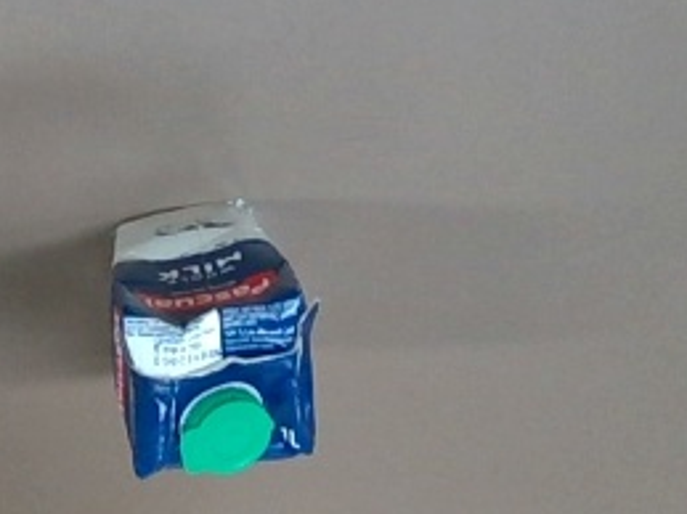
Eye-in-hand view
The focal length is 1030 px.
Question: Find the depth of the carton. If something is missing from the image, reply "NOT_FOUND".
Answer: Roughly 36.0 centimetres

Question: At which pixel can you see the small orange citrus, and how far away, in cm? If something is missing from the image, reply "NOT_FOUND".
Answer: NOT_FOUND

Question: So how far away from us is the surface at (x=372, y=411) in this picture?
Answer: Roughly 60.3 centimetres

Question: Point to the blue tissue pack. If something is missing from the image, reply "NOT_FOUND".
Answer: NOT_FOUND

